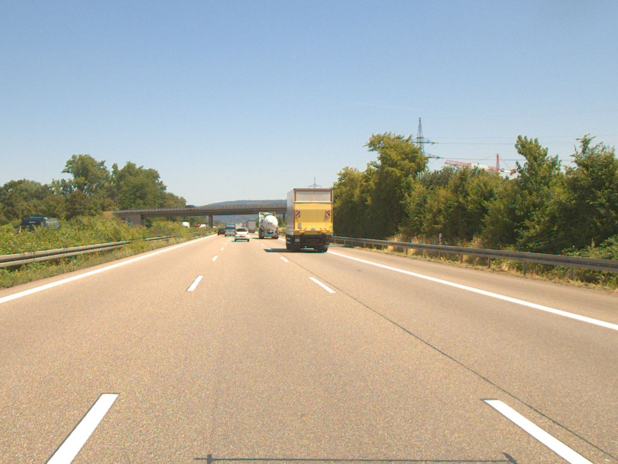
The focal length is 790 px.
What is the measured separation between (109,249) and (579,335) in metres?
29.6

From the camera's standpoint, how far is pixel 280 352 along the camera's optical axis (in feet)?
32.2

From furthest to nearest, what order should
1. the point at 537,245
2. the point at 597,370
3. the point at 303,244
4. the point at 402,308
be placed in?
the point at 303,244, the point at 537,245, the point at 402,308, the point at 597,370

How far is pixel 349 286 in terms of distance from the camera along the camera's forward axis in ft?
67.9

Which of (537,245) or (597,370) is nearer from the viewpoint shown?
(597,370)

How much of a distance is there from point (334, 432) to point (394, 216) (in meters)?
60.5

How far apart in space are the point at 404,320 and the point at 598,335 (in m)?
3.00

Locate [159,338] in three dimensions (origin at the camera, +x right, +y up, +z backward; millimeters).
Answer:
(-2056, -1395, -10712)

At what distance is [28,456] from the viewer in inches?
205

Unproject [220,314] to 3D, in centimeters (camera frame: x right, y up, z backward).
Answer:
(-156, -138, -1386)

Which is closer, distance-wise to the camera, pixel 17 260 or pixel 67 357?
pixel 67 357

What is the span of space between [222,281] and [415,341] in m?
12.0

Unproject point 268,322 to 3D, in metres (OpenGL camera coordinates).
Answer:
(-0.67, -1.40, -12.89)

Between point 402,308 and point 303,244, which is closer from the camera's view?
point 402,308

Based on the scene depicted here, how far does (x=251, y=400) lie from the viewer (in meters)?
7.04

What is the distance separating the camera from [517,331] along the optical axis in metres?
12.3

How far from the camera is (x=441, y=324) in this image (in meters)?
12.9

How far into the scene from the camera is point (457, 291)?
19.9 metres

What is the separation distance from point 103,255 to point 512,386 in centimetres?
3014

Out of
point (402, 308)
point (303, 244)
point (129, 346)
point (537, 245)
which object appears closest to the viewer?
point (129, 346)

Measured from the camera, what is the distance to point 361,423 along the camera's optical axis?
6.29m

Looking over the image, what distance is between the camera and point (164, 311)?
14159mm

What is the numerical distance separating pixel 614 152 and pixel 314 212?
20.9 meters
